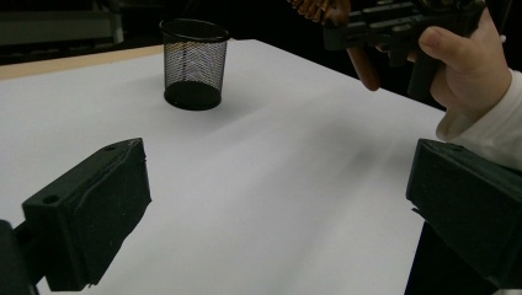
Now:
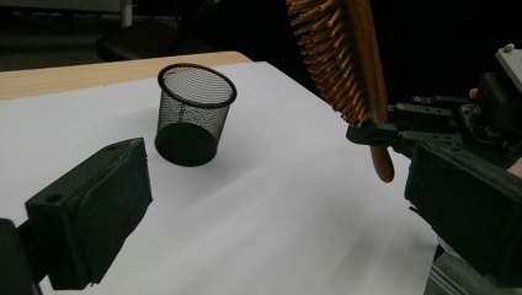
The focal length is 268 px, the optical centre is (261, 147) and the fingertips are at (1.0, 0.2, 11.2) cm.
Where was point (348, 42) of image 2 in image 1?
out of view
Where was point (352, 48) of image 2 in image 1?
out of view
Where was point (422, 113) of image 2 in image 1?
[387, 10]
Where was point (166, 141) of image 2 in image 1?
[174, 93]
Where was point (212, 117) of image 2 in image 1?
[212, 65]
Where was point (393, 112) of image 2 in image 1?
[361, 15]
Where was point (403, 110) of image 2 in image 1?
[369, 12]
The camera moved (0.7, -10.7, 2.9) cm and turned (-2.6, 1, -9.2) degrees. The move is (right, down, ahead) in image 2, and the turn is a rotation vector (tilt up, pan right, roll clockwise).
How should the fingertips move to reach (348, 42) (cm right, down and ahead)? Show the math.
Same point in image 1: out of view, so can't triangulate
Depth by eye ≈ 16.6 cm
Right of the camera = (x - centre x) · depth / focal length = (348 - 261) · 16.6 / 268 = 5.4 cm
Down from the camera = (y - centre y) · depth / focal length = (42 - 147) · 16.6 / 268 = -6.5 cm
From the fingertips = (right, down, depth) - fingertips = (5.4, -6.5, 16.6) - (1.0, 0.2, 11.2) = (4.4, -6.7, 5.4) cm
Between the fingers? no
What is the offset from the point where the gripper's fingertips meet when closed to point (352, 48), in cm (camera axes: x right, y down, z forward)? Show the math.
Same point in image 1: out of view, so can't triangulate
Depth by eye ≈ 16.7 cm
Right of the camera = (x - centre x) · depth / focal length = (352 - 261) · 16.7 / 268 = 5.7 cm
Down from the camera = (y - centre y) · depth / focal length = (48 - 147) · 16.7 / 268 = -6.2 cm
From the fingertips = (right, down, depth) - fingertips = (5.7, -6.2, 16.7) - (1.0, 0.2, 11.2) = (4.7, -6.4, 5.5) cm
Between the fingers? no
